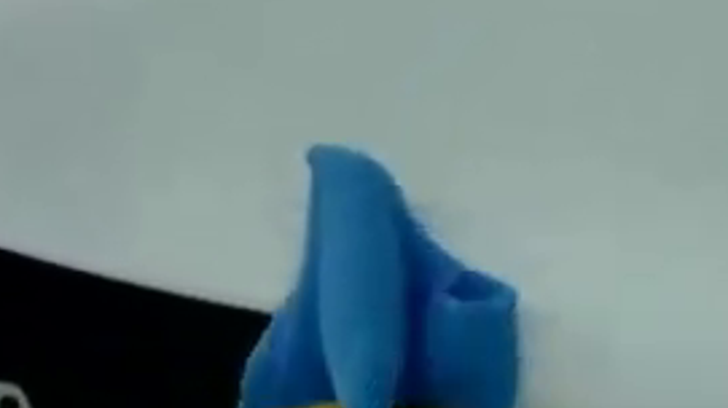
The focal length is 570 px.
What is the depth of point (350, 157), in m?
0.136
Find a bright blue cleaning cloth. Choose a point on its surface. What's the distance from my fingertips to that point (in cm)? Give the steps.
Where the fingertips would meet: at (390, 386), depth ≈ 12.8 cm
Bright blue cleaning cloth: at (382, 328), depth ≈ 10.6 cm
Ahead = object depth - fingertip depth = 10.6 - 12.8 = -2.2 cm
Right of the fingertips ≈ -0.4 cm
Down from the fingertips ≈ -2.2 cm
Distance = √(ahead² + right² + down²) = √((-2.2)² + (-0.4)² + (-2.2)²) = 3.1 cm
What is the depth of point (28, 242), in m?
0.196
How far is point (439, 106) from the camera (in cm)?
16.4
